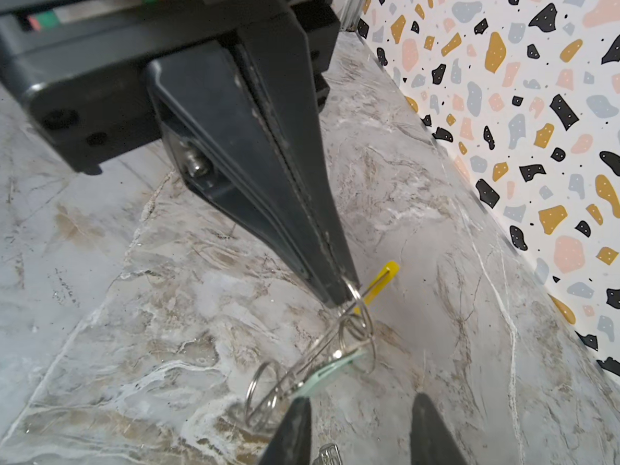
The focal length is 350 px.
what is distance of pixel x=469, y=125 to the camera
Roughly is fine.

Pixel x=469, y=125 sits about 65 cm away.

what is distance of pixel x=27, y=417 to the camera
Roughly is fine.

Pixel x=27, y=417 sits about 32 cm away.

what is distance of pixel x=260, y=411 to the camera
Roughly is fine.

Pixel x=260, y=411 sits about 37 cm away.

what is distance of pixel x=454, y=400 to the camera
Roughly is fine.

Pixel x=454, y=400 sits about 42 cm away.

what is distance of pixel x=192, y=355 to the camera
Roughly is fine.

Pixel x=192, y=355 sits about 38 cm away.

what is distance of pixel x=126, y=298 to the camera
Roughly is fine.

Pixel x=126, y=298 sits about 39 cm away.

